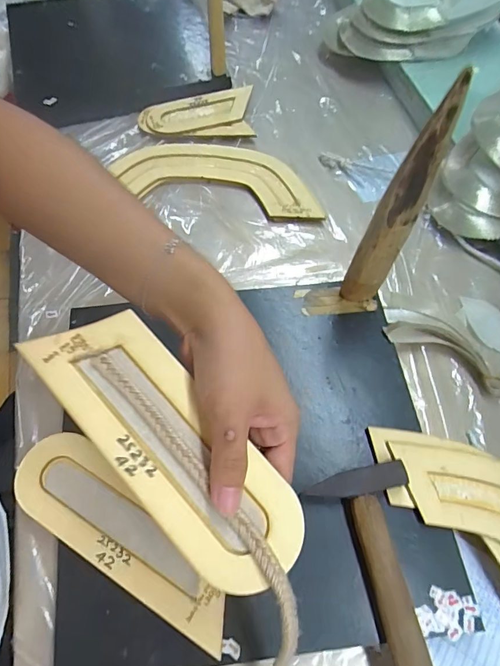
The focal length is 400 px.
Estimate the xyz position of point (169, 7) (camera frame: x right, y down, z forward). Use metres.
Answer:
(-0.133, -0.528, 0.681)

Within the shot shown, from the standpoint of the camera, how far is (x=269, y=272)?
447mm

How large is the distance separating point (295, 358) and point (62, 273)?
0.895 ft

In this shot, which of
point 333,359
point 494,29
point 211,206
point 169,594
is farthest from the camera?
point 494,29

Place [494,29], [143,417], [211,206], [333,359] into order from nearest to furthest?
[143,417], [333,359], [211,206], [494,29]

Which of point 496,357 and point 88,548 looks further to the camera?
point 496,357

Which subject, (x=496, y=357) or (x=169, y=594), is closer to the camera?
(x=169, y=594)

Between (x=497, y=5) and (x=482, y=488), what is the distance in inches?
24.94

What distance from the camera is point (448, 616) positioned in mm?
281

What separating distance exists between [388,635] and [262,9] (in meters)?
0.865

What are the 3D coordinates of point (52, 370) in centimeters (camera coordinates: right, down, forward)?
(-12.4, 2.4, 24.8)

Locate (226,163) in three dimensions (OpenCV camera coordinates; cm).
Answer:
(-3.0, -21.6, 52.7)

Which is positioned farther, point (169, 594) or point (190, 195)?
point (190, 195)

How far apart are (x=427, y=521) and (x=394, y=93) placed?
563mm

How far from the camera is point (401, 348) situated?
16.19 inches

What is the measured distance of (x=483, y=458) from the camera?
0.326 m

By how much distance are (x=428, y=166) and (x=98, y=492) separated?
13.41 inches

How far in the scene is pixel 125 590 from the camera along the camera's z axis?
279 mm

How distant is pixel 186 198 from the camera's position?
508 millimetres

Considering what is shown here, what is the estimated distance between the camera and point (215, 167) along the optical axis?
0.524 meters

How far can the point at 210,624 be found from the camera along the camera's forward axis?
270 millimetres

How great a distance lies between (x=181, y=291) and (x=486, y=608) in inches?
12.87

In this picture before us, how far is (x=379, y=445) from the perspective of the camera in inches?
13.11
